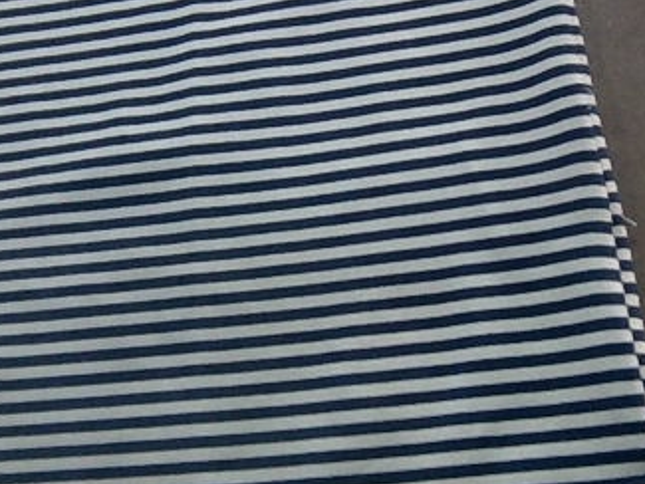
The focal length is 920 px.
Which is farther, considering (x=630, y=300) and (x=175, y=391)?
(x=175, y=391)

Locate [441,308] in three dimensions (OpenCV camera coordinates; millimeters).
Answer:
(30, 17, 234)

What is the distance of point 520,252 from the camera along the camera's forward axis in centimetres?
23.2

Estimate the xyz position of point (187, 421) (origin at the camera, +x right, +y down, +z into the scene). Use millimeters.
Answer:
(-34, 46, 244)

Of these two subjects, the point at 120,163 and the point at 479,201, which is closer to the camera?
the point at 479,201

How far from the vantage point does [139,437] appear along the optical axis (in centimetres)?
24.6

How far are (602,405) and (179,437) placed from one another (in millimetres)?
107

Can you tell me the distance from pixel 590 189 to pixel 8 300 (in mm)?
163

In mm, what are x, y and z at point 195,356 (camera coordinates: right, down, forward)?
(-33, 30, 248)

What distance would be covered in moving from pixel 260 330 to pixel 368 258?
0.111 ft

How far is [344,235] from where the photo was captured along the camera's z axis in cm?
24.7

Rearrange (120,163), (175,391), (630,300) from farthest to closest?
(120,163), (175,391), (630,300)

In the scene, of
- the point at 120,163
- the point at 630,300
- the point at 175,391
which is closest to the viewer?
the point at 630,300

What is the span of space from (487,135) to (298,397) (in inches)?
3.35

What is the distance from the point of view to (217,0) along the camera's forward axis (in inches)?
11.12

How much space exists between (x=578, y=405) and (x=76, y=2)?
19.6 centimetres

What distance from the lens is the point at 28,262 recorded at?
270mm

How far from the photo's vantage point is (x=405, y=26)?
10.29 inches

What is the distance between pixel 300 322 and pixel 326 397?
2.2 centimetres

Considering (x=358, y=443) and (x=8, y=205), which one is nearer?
(x=358, y=443)

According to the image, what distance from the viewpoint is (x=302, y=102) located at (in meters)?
0.26

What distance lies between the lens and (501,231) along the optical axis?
23.5 centimetres

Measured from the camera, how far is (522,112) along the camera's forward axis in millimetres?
242
